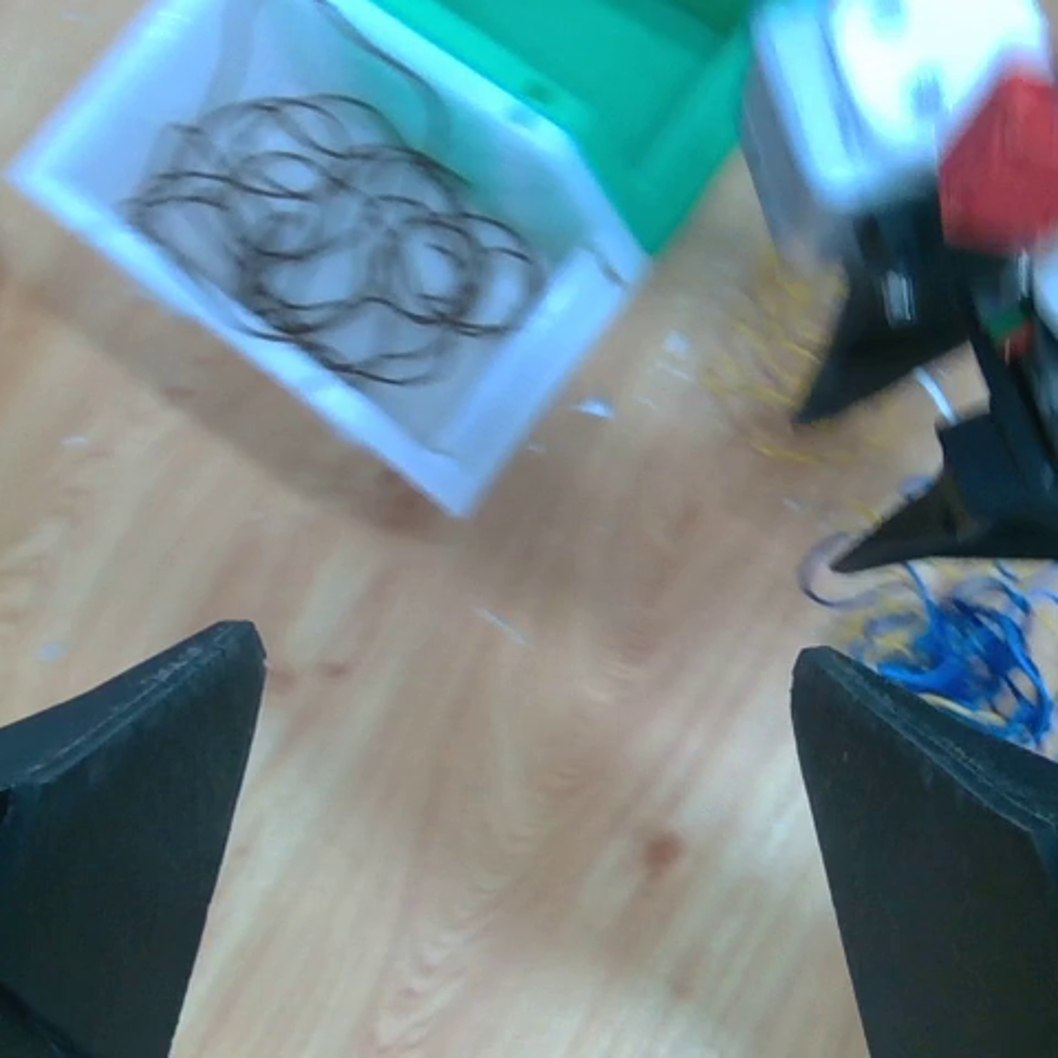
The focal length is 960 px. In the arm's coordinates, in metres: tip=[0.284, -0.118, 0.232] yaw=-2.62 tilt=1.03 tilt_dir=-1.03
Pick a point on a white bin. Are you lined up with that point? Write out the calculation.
White bin: at (450, 428)
Where the gripper would land, going straight down: (549, 676)
Gap right in the image ≈ -0.034 m
Gap up in the image ≈ 0.084 m
Image right, in the arm's axes = (cos(yaw), sin(yaw)) = (cos(-2.62), sin(-2.62)) = (-0.867, -0.498)
Image up, in the arm's axes = (-sin(yaw), cos(yaw)) = (0.498, -0.867)
Move = gap right * image right + gap up * image up = -0.034 * (-0.867, -0.498) + 0.084 * (0.498, -0.867) = (0.071, -0.056) m
Target = tip + move = (0.284, -0.118) + (0.071, -0.056) = (0.355, -0.174) m
Length of the move = sqrt(0.071^2 + (-0.056)^2) = 0.090 m
Lined up (within 0.02 m)? 0.090 >= 0.02, so no
